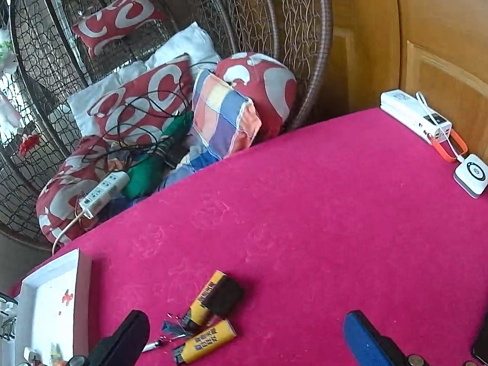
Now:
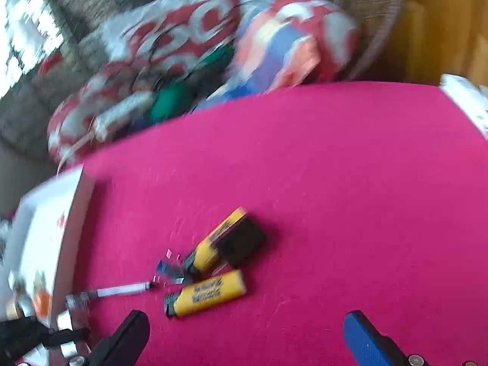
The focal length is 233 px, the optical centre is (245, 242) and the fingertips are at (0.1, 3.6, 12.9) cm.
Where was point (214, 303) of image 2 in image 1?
[213, 348]
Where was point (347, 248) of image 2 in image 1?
[314, 281]
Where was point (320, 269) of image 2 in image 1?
[294, 304]
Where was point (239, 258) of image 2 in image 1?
[225, 311]
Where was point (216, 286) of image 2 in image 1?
[212, 334]
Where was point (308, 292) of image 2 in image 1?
[288, 324]
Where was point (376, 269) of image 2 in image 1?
[344, 291]
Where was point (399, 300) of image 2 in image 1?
[370, 310]
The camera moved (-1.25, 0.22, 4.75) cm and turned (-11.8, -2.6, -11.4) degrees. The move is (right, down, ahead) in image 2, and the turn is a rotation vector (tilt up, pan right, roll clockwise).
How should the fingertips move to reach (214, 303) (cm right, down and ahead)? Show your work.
Same point in image 1: (213, 348)
Lens distortion: too large to triangulate
Depth ≈ 19.8 cm
Right of the camera ≈ -2.8 cm
Down from the camera ≈ 5.3 cm
Offset = (right, down, depth) - fingertips = (-2.8, 5.3, 19.8) - (0.1, 3.6, 12.9) = (-2.9, 1.7, 6.9) cm
If I closed now, would that point be between the fingertips? no
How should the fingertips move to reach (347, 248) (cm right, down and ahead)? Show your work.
Same point in image 1: (314, 281)
Lens distortion: too large to triangulate
Depth ≈ 19.7 cm
Right of the camera ≈ 9.2 cm
Down from the camera ≈ 0.5 cm
Offset = (right, down, depth) - fingertips = (9.2, 0.5, 19.7) - (0.1, 3.6, 12.9) = (9.1, -3.1, 6.8) cm
If I closed now, would that point be between the fingertips? no
